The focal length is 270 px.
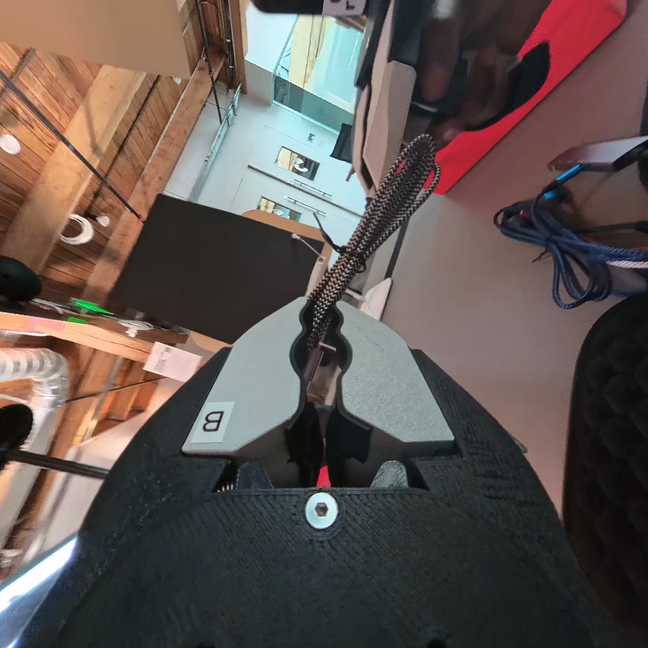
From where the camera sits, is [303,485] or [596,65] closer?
[303,485]

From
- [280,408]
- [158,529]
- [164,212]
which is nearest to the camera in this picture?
[158,529]

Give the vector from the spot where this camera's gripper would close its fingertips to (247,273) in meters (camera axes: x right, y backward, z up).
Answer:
(-0.171, -0.467, 0.104)

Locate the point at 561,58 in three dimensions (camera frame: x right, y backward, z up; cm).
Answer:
(25.1, -28.8, 28.1)

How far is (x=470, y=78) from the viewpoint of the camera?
164mm

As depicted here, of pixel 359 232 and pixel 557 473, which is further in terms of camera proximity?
pixel 557 473

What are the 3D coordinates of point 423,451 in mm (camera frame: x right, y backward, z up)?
(23, -64, -30)

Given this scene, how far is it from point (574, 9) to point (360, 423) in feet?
1.42

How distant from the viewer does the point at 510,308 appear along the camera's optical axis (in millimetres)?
257

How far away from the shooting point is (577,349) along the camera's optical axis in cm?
18.8

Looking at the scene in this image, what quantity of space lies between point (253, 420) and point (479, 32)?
23.8 centimetres

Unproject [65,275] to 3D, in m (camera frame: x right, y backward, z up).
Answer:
(-3.116, -3.279, 0.580)

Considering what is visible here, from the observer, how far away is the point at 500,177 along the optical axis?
350mm

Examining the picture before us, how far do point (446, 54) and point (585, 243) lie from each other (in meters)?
0.15

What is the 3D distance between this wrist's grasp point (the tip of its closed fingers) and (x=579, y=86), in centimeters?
37.4

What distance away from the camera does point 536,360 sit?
0.21m

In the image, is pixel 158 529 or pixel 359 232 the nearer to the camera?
pixel 158 529

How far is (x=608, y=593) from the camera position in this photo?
0.12m

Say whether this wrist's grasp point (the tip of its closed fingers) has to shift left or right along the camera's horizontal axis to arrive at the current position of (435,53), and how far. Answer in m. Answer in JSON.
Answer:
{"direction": "right", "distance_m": 0.056}

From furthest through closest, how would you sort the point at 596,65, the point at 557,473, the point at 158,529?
the point at 596,65 > the point at 557,473 > the point at 158,529

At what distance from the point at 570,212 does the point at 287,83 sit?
20.205ft

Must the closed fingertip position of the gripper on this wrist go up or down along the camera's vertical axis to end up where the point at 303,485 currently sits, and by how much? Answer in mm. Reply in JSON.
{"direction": "down", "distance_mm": 152}

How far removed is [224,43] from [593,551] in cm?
634.6

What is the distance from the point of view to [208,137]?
4.70m

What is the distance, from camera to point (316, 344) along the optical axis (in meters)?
0.14

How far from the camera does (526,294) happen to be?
245mm

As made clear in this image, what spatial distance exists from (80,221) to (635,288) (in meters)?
3.80
